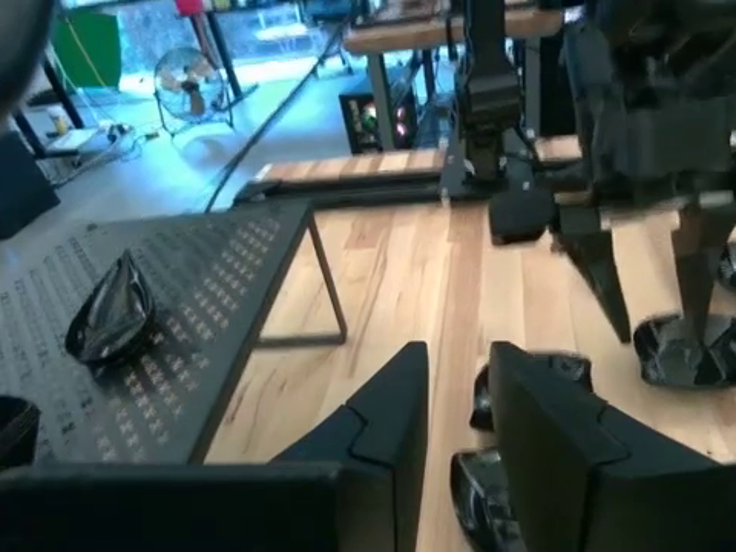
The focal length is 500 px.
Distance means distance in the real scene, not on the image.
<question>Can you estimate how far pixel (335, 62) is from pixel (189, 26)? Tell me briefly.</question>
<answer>roughly 1.253 m</answer>
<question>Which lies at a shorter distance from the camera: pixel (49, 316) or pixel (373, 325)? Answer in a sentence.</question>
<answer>It's pixel (49, 316).</answer>
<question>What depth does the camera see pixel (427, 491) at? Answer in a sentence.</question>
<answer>Its depth is about 0.349 m.</answer>
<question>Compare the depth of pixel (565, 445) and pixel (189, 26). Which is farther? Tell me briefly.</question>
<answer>Probably pixel (189, 26).</answer>
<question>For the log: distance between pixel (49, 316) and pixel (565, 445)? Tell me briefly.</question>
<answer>Close to 0.370 m.</answer>
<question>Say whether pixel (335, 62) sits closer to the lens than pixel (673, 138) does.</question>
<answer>nope</answer>
